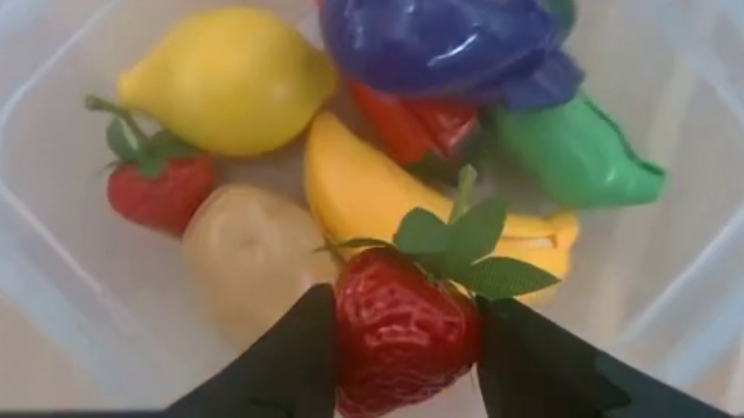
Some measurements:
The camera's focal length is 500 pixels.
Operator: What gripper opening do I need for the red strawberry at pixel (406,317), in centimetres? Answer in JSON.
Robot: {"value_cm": 2.7}
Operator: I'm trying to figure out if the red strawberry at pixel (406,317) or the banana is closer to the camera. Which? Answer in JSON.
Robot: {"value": "red strawberry"}
